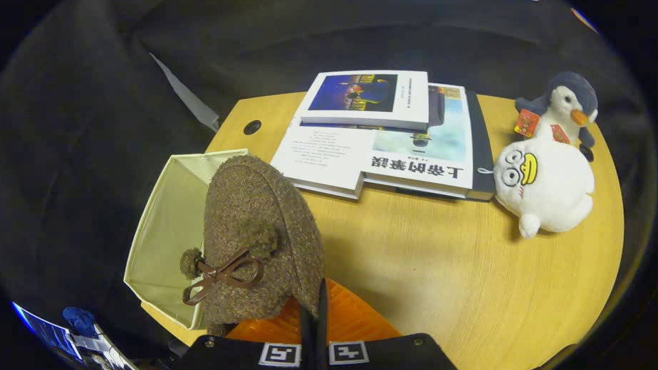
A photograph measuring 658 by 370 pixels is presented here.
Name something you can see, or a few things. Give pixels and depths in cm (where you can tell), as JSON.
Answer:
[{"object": "white plush", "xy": [543, 184]}, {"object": "box", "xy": [169, 230], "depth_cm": 35.5}, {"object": "brown fuzzy shoe", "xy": [258, 238]}, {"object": "penguin toy", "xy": [561, 109]}]

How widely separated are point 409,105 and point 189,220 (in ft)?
1.57

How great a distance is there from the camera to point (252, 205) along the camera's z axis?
0.439 feet

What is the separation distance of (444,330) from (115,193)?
1.04m

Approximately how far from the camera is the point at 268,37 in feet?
1.68

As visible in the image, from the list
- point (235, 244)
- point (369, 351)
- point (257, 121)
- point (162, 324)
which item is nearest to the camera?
point (369, 351)

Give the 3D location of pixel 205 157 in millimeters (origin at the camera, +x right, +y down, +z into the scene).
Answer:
(-189, -50, 322)

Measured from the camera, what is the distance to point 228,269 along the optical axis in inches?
4.60

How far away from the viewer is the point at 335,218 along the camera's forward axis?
398 mm

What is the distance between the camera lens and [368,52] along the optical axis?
0.51 metres

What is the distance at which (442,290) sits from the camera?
287 millimetres

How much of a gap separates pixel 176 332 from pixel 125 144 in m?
0.74

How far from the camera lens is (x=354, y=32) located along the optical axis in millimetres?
460

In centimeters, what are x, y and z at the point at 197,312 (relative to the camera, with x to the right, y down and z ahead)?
(-15.0, 17.0, 20.0)

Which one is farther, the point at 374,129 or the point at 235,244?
the point at 374,129

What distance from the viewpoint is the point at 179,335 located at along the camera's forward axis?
333 millimetres

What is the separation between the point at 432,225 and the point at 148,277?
499 mm

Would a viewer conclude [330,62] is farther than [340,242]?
Yes
